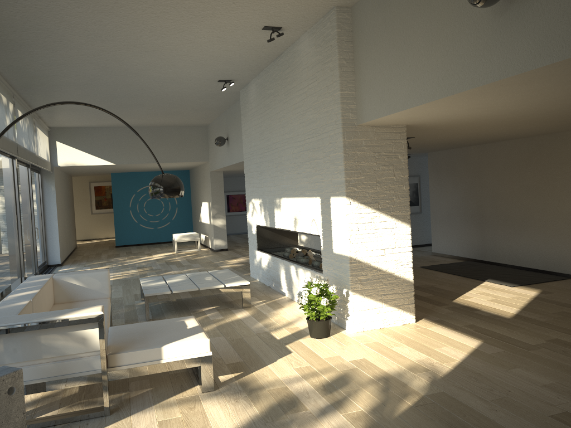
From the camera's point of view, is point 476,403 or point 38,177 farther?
point 38,177

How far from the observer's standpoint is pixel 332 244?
16.3 feet

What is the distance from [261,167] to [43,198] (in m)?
6.10

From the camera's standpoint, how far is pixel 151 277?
21.9 feet

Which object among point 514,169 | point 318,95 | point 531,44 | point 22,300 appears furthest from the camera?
point 514,169

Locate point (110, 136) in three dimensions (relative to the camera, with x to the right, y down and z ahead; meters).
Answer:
(-3.97, -1.62, 11.20)

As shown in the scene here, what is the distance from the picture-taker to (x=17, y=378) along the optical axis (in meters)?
2.70

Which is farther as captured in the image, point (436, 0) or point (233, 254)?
point (233, 254)

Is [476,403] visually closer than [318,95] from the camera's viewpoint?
Yes

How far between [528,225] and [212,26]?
5.26 meters

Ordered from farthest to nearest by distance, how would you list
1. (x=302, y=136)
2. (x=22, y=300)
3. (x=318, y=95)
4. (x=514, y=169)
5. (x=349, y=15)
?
(x=514, y=169)
(x=302, y=136)
(x=318, y=95)
(x=349, y=15)
(x=22, y=300)

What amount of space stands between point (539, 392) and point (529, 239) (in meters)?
4.54

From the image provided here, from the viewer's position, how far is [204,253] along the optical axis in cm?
1186

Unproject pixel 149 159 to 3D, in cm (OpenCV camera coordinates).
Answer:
(-315, -111, 1148)

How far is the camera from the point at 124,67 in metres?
6.24

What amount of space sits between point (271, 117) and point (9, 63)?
319 cm

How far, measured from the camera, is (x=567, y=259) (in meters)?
6.61

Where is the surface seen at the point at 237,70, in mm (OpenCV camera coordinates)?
(-657, -1868, 6731)

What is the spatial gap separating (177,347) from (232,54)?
150 inches

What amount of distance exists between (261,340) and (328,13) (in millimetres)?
3162

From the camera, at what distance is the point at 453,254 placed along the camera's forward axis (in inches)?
349

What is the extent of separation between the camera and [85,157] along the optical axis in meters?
11.0

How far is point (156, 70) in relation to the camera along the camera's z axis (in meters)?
6.49
